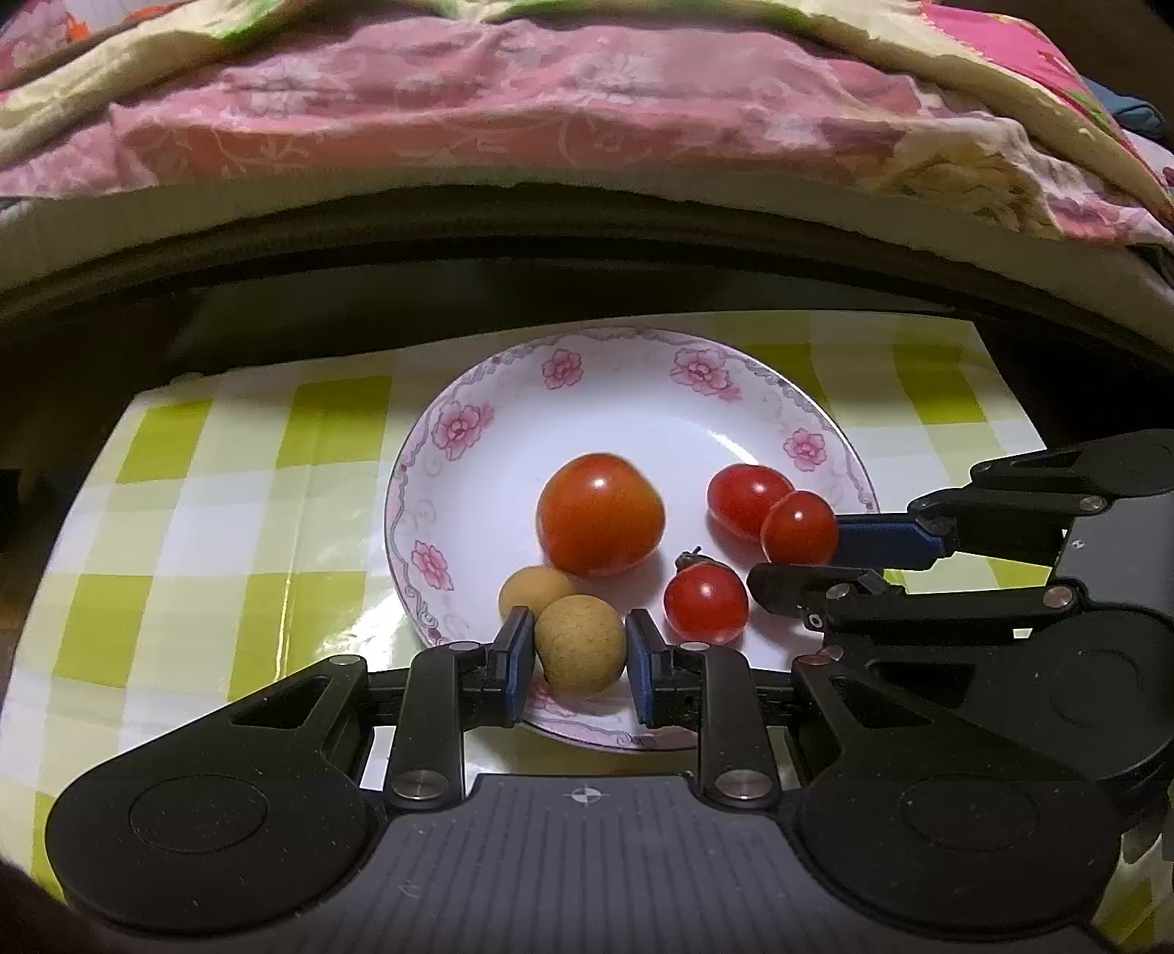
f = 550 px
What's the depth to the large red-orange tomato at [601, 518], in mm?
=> 172 mm.
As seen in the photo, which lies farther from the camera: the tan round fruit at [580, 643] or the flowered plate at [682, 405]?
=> The flowered plate.
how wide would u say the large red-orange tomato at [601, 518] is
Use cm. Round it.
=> 4 cm.
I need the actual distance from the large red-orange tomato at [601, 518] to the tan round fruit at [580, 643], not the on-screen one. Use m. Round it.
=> 0.05 m.
